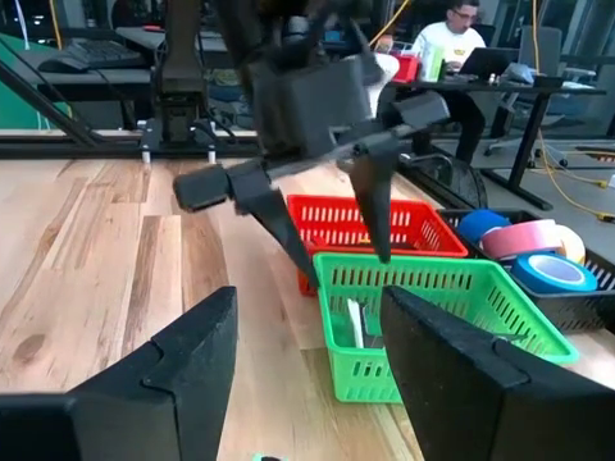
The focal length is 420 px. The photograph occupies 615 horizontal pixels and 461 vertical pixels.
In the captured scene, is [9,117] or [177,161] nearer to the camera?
[177,161]

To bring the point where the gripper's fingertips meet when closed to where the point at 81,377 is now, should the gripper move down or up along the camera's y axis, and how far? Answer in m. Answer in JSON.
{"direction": "down", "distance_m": 0.082}

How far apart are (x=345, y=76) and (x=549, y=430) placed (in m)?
0.197

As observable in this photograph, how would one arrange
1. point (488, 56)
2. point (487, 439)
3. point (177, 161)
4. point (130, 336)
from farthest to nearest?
point (488, 56), point (177, 161), point (130, 336), point (487, 439)

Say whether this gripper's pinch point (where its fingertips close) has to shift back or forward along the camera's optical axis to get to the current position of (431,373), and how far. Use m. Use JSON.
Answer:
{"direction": "back", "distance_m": 0.028}

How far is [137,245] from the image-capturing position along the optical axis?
435 mm

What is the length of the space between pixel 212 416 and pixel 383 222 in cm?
22.0

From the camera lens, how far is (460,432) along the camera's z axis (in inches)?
2.87

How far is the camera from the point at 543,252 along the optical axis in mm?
375

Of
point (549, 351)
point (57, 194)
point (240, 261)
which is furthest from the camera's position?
point (57, 194)

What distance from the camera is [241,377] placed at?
291mm

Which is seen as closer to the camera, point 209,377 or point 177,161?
point 209,377

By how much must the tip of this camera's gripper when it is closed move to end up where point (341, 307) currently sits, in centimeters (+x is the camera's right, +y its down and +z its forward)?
(2.6, 4.7, 24.6)

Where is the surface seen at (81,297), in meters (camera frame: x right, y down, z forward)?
(-0.197, 0.059, 0.347)

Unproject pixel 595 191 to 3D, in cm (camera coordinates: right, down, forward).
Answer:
(225.7, -30.8, 345.5)

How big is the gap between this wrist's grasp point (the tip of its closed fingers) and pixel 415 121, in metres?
0.194

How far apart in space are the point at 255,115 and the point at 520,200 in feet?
10.796

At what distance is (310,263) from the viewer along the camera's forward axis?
0.278 meters

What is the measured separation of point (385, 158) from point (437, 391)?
0.210m

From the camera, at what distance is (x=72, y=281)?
14.46 inches

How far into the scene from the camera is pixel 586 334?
1.219 ft

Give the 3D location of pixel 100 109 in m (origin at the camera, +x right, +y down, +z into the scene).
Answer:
(-0.540, -0.316, 1.042)

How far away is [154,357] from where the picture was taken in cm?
6.7

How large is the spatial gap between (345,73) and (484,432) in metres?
0.190

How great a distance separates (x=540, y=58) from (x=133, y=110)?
91.02 inches

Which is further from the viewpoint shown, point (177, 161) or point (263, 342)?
point (177, 161)

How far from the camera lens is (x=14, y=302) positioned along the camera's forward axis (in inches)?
13.06
